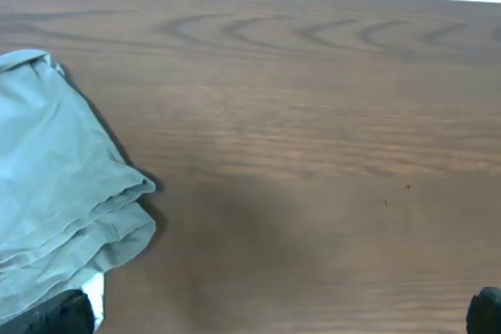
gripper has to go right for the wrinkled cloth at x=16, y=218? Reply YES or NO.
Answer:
NO
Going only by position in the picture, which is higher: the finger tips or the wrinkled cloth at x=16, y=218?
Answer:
the wrinkled cloth at x=16, y=218
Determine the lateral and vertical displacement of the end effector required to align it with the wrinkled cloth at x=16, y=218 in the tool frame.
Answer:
left 21.7 cm and down 10.9 cm
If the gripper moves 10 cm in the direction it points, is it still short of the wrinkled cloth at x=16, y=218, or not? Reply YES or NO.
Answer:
YES
